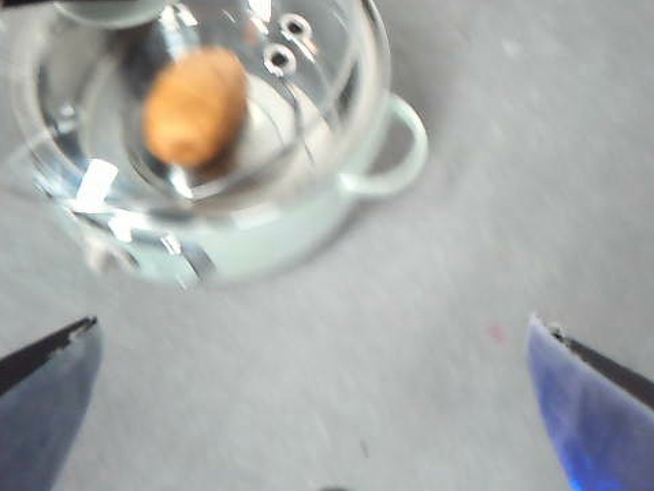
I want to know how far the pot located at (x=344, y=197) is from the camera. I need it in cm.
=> 41.1
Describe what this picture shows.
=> A slightly blurry view from above shows a pale, mint-coloured pot with a see-through lid and an orange-brown lump visible through it, on a grey surface between and beyond two gripper fingers.
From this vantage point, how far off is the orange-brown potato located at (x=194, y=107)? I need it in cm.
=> 40.5
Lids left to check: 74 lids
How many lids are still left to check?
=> There are 74 lids left to check.
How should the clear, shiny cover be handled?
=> Lift it gently and keep it level, because it looks like glass and could break if dropped.
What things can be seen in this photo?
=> A pale pot with a clear lid, a rounded orange-brown item seen through the lid, a grey surface and two gripper fingers.
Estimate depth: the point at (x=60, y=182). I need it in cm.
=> 35.3
